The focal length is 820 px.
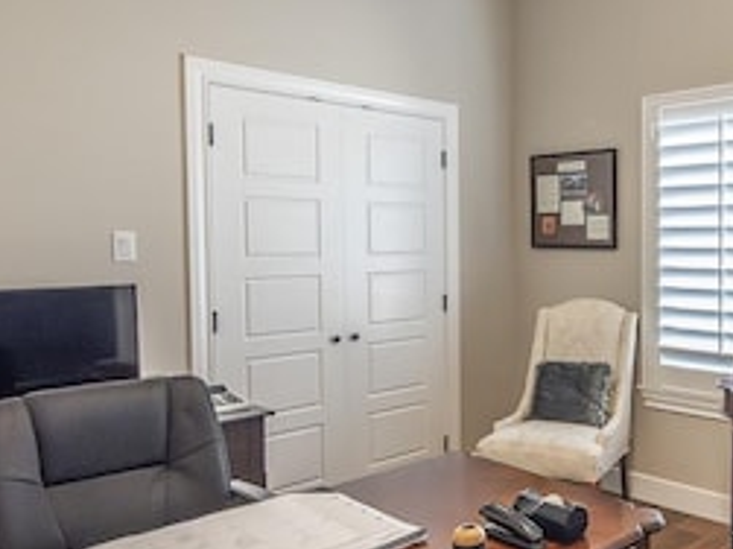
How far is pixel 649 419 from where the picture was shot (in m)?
4.07

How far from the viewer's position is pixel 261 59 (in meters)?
3.89

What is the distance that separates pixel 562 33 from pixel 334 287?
1932mm

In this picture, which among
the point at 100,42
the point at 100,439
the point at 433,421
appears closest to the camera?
the point at 100,439

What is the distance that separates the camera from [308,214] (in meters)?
4.03

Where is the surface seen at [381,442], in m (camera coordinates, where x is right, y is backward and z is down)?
(0.10, -4.31, 0.90)

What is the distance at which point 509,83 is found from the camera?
15.9 ft

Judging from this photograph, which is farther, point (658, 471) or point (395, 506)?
point (658, 471)

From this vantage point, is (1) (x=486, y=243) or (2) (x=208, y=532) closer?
(2) (x=208, y=532)

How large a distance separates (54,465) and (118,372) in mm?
1367

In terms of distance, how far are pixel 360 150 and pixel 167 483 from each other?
8.19 ft

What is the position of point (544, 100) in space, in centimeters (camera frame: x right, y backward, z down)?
(105, -467, -99)

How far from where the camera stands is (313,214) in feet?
13.3

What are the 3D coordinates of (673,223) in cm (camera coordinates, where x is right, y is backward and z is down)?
(156, -394, -26)

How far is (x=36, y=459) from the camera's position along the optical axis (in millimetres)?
1908

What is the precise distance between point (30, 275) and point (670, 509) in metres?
3.11

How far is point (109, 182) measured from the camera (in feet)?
11.5

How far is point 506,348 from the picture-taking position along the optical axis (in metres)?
4.82

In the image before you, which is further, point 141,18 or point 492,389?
point 492,389

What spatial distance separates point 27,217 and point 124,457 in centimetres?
158

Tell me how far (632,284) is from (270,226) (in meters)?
1.87

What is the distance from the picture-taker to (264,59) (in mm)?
3898

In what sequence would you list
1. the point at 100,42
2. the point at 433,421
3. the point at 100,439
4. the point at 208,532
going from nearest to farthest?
the point at 208,532, the point at 100,439, the point at 100,42, the point at 433,421
